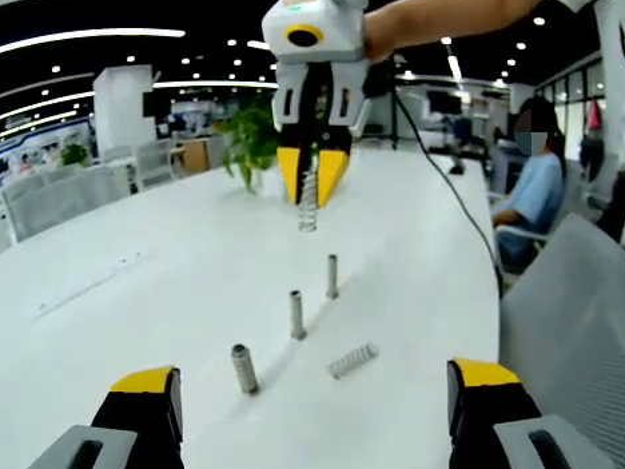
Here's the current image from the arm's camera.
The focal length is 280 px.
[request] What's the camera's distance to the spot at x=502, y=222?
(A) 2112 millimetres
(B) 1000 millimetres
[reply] (B)
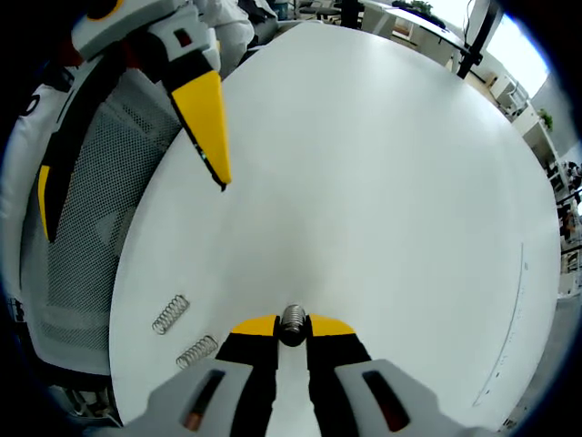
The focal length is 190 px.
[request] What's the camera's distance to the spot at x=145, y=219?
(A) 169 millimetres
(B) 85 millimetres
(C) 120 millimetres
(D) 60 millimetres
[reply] (A)
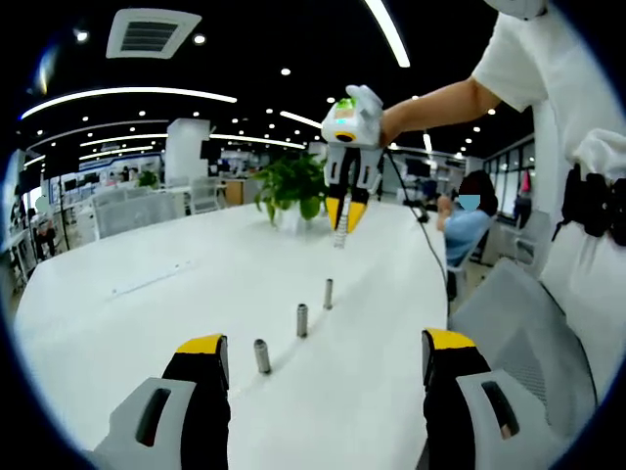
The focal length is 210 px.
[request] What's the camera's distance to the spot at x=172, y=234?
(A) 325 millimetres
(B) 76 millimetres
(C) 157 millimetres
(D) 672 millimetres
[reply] (D)
